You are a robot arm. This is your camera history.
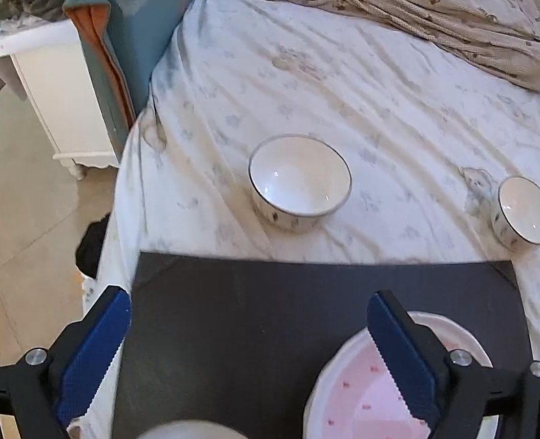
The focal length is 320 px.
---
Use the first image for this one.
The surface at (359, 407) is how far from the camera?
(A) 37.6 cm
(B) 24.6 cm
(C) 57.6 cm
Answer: (B) 24.6 cm
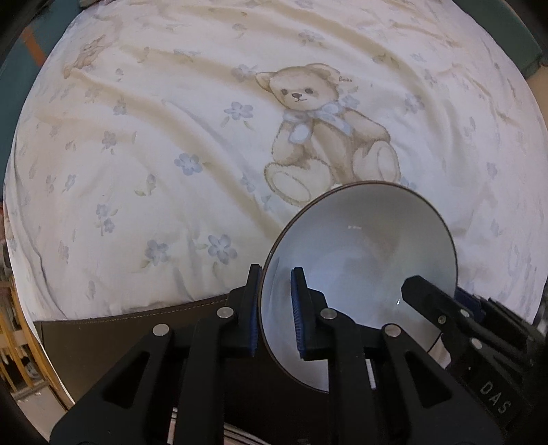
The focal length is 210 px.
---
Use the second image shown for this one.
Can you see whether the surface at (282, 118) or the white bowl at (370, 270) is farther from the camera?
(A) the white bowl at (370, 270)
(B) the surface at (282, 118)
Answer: (B) the surface at (282, 118)
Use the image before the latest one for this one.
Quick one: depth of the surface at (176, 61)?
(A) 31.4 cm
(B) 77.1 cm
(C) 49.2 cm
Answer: (C) 49.2 cm
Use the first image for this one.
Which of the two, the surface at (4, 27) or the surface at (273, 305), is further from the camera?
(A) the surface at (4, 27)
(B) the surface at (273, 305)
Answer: (A) the surface at (4, 27)
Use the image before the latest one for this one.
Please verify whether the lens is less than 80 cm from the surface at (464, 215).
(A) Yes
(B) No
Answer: (A) Yes
